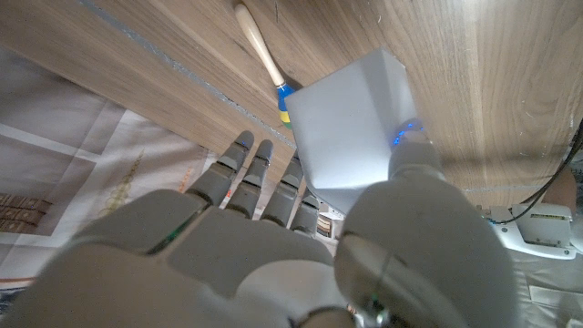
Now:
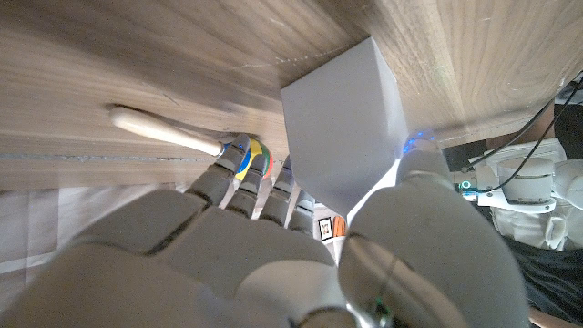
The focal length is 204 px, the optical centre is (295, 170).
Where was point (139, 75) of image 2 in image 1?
out of view
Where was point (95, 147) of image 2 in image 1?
[194, 53]
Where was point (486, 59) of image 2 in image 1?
[504, 54]
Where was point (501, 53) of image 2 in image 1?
[515, 49]
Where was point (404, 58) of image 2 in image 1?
[442, 27]
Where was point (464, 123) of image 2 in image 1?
[482, 159]
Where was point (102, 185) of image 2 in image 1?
[156, 122]
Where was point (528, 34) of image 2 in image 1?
[536, 31]
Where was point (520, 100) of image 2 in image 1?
[535, 139]
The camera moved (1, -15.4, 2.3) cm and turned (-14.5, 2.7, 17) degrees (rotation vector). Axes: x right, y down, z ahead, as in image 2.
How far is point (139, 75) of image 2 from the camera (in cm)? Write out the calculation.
Same point in image 1: out of view, so can't triangulate
Depth ≈ 13.1 cm
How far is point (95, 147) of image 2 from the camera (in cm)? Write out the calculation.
Same point in image 1: (194, 53)
Lens distortion: small, but non-square pixels can throw off triangulation
Depth ≈ 23.1 cm
